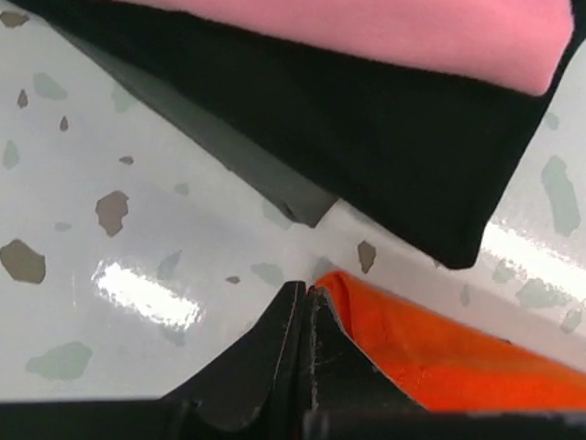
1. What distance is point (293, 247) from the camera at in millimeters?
That's 210 millimetres.
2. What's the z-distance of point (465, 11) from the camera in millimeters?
That's 130 millimetres.
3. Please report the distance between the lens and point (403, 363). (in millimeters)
That's 196 millimetres.
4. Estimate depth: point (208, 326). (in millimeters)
Point (208, 326) sits about 213 millimetres away.
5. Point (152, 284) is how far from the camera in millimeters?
212 millimetres or so.
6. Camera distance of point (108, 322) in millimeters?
Maybe 214 millimetres.
